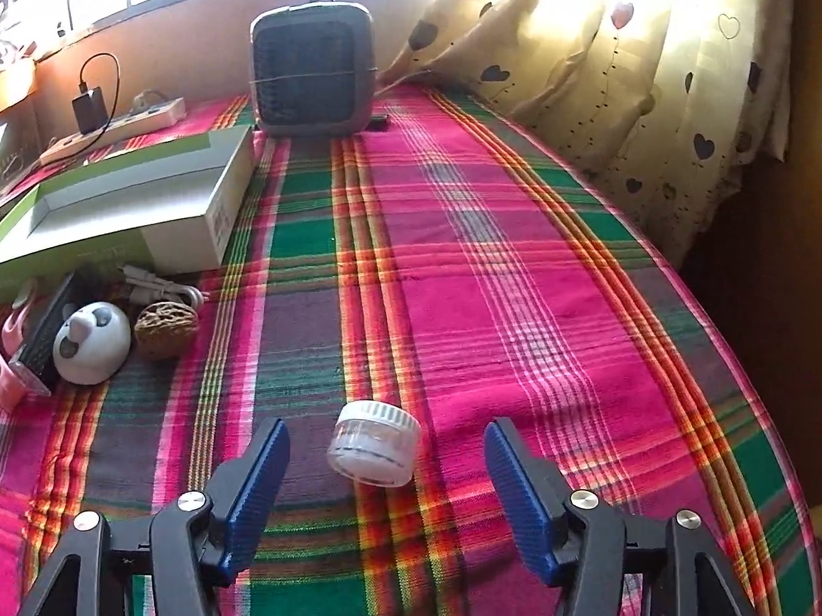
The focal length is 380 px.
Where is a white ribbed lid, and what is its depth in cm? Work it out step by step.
Position in the image: (370, 411)
Opposite edges: (342, 408), (419, 425)
Size in pixels = sqrt((419 - 342)^2 + (425 - 408)^2) = 79 px
Actual size ≈ 2.4 cm
Depth = focal length * actual size / size in pixels = 380 * 2.4 / 79 = 11.5 cm
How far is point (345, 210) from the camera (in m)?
0.23
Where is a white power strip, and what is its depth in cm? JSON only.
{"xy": [160, 116], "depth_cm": 39.6}
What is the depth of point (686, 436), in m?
0.12
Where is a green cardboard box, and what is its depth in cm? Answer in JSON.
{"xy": [160, 209], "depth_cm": 24.3}
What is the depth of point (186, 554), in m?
0.06
